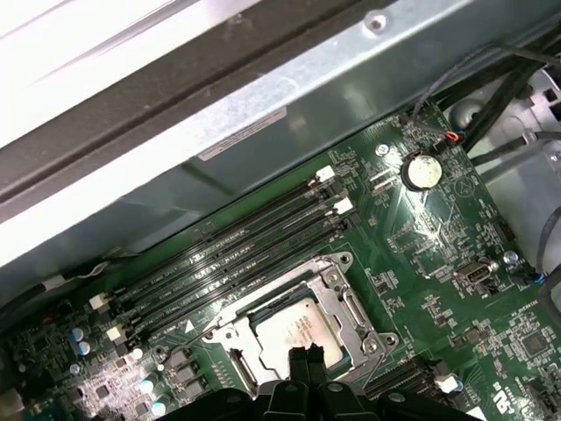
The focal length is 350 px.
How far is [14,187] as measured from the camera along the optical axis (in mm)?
62

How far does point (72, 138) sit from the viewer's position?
62 millimetres

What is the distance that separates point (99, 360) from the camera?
8.29 inches

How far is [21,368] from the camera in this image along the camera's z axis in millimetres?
206

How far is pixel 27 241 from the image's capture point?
0.207ft

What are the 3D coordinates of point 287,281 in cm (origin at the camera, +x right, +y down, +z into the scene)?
(0.5, 4.0, 20.8)

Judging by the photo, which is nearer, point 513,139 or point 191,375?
point 191,375

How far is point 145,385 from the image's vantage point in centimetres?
20.2

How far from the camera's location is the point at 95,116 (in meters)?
0.062

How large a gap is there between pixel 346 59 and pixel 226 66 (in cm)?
2.2

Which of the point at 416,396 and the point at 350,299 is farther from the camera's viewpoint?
the point at 350,299

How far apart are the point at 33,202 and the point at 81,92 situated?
0.212 m

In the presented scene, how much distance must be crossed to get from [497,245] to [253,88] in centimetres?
20.4

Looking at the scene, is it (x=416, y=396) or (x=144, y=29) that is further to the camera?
(x=144, y=29)

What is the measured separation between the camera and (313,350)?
5.70 inches

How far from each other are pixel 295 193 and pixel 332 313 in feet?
0.240

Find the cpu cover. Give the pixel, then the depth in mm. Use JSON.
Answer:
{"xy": [347, 308], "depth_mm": 203}

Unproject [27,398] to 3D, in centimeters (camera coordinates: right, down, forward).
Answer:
(-14.0, 10.2, 19.1)
